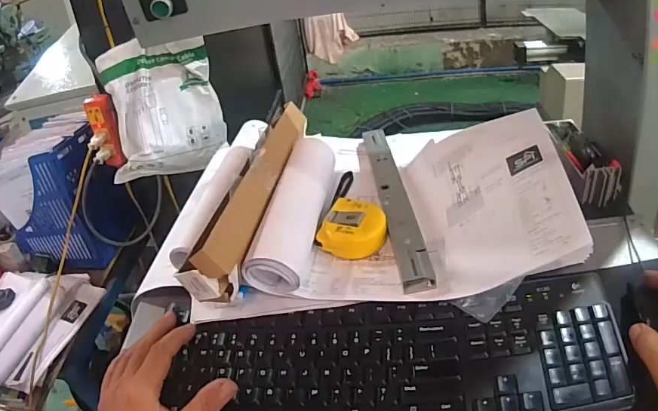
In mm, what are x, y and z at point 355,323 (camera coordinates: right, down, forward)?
(24, 107, 412)

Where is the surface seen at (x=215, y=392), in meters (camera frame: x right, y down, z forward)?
(-0.092, 0.154, 0.351)

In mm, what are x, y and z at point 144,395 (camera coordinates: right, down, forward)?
(-152, 160, 342)

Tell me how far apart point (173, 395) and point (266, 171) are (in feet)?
0.860

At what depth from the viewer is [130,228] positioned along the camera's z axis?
133.7cm

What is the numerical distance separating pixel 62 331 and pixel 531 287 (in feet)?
2.925

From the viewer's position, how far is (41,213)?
37.97 inches

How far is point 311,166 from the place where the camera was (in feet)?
1.782

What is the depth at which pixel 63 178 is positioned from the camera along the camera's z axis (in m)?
0.908

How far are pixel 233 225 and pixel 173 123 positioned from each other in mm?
434

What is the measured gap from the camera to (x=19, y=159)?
2.902 ft

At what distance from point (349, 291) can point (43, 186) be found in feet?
2.705

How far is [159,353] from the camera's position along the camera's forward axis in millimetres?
374

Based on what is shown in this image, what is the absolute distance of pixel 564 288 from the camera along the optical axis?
397 mm

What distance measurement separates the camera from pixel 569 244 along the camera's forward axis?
35.3 cm

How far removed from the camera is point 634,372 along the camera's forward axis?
314 millimetres

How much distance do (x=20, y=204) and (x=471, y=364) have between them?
3.469 feet
